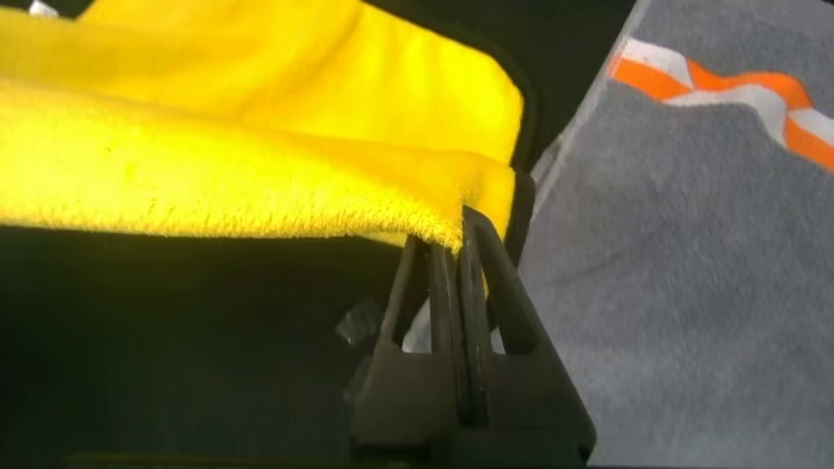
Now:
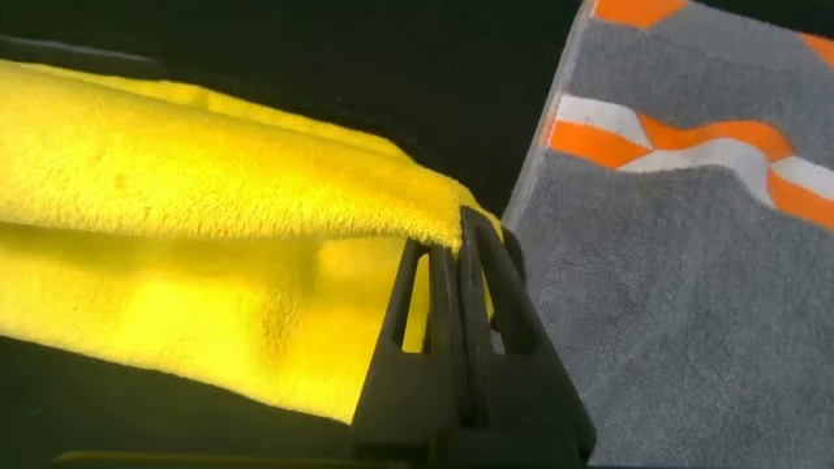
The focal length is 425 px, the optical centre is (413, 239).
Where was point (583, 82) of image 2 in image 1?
[647, 30]
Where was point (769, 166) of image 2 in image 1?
[788, 113]
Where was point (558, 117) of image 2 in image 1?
[623, 56]
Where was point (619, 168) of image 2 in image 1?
[664, 100]
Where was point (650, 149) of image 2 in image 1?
[692, 88]
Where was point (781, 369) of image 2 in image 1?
[763, 265]
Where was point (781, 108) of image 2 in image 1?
[809, 69]
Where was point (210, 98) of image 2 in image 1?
[365, 9]
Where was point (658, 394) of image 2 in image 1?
[665, 265]
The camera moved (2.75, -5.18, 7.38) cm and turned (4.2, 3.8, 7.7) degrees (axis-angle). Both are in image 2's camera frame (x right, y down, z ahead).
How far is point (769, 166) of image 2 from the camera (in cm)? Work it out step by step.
Same point in image 1: (788, 113)
Lens distortion: small
Corrected for the turn = (788, 113) rotated by (-4.2, -3.8, -7.7) degrees = (717, 108)
Parallax in y = 108 - 166 = -58 px
Pixels from centre = 108 - 239 = -131 px
Depth = (focal length · move down - pixels from centre · move ahead) / parallax = (425 · (-5.18) - (-131) · 7.38) / (-58) = (-2201.5 - (-966.78)) / (-58) = -1234.72 / (-58) = 21.3 cm
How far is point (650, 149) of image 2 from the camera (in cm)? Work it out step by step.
Same point in image 1: (692, 88)
Lens distortion: small
Corrected for the turn = (692, 88) rotated by (-4.2, -3.8, -7.7) degrees = (628, 95)
Parallax in y = 95 - 149 = -54 px
Pixels from centre = 95 - 239 = -144 px
Depth = (focal length · move down - pixels from centre · move ahead) / parallax = (425 · (-5.18) - (-144) · 7.38) / (-54) = (-2201.5 - (-1062.72)) / (-54) = -1138.78 / (-54) = 21.1 cm
